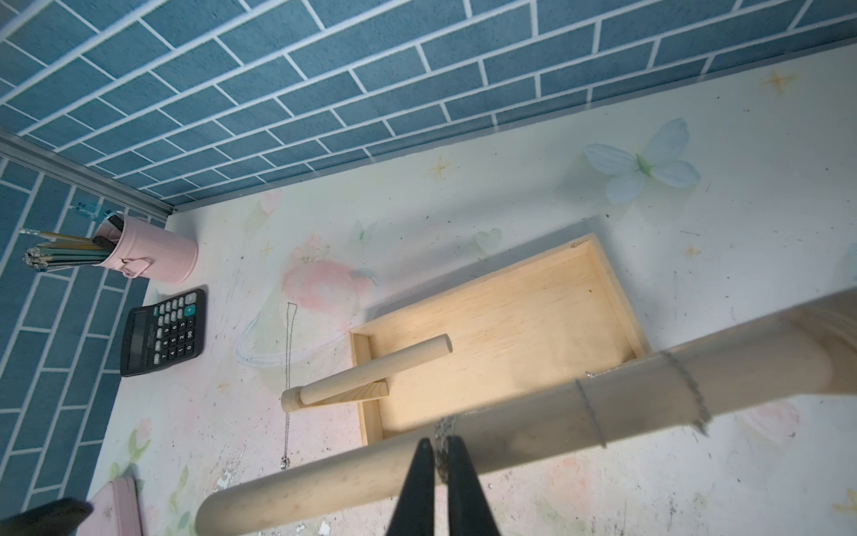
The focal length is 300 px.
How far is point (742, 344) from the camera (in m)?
0.085
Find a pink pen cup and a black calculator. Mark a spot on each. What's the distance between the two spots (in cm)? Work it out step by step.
Pink pen cup: pixel (153, 253), depth ≈ 53.1 cm
Black calculator: pixel (165, 328), depth ≈ 53.9 cm
Offset across the image ≈ 12.5 cm
Depth offset = 53.9 - 53.1 = 0.8 cm
Distance = sqrt(offset across the image^2 + depth offset^2) = sqrt(12.5^2 + 0.8^2) = 12.5 cm
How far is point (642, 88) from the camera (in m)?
0.389
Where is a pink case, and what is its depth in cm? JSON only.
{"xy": [114, 518], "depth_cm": 45.0}
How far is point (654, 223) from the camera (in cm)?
33.0
